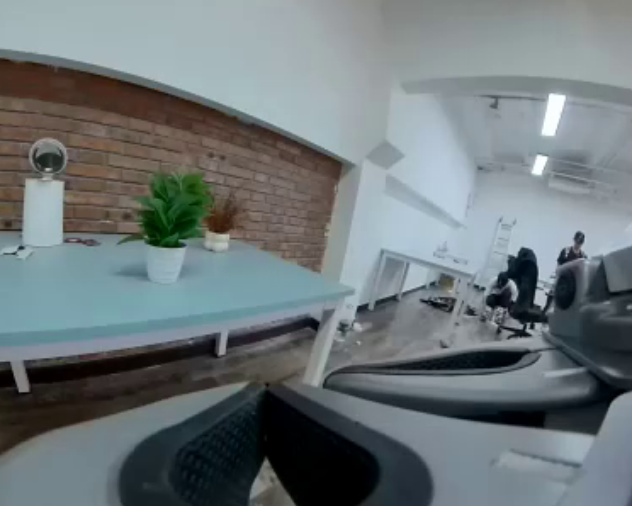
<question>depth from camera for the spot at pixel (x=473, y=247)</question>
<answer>588cm</answer>
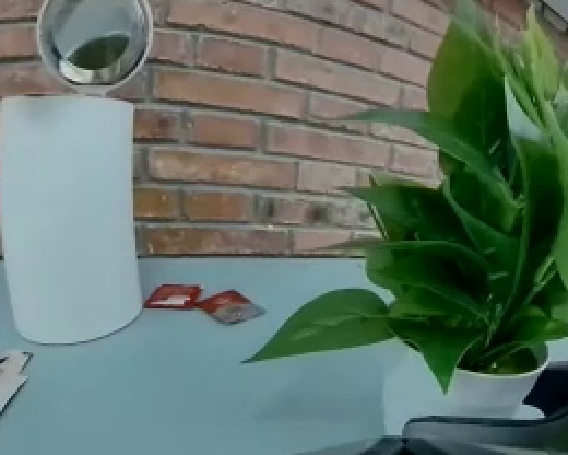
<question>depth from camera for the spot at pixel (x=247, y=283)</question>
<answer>46cm</answer>
